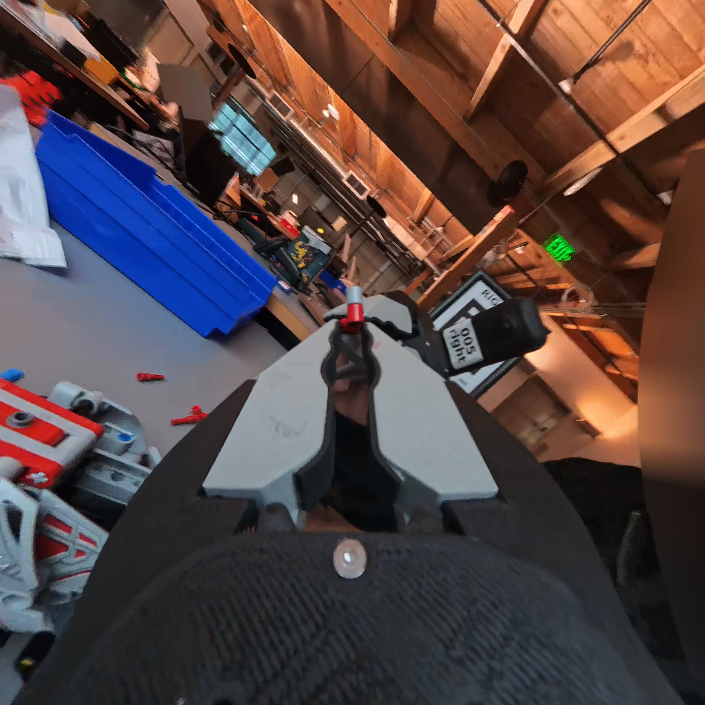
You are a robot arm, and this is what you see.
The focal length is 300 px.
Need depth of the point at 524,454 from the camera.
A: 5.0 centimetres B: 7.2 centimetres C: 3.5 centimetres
B: 7.2 centimetres

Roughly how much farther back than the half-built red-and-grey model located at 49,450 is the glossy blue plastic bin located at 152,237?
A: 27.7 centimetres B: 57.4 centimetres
A: 27.7 centimetres

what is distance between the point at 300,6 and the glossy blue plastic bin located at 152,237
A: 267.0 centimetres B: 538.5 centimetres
B: 538.5 centimetres

